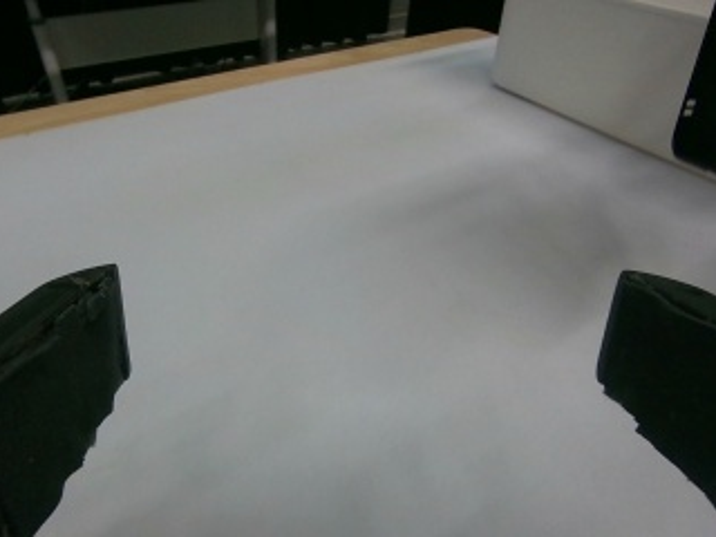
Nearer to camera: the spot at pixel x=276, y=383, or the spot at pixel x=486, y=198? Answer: the spot at pixel x=276, y=383
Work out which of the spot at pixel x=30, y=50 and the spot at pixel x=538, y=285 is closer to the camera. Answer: the spot at pixel x=538, y=285
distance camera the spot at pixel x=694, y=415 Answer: 3.1 inches
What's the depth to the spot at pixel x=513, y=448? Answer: 7.3 inches
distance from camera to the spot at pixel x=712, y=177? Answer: 14.0 inches
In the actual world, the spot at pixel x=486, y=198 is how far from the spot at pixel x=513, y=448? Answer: 6.9 inches
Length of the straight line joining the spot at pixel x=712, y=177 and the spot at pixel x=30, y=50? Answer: 69.4 inches
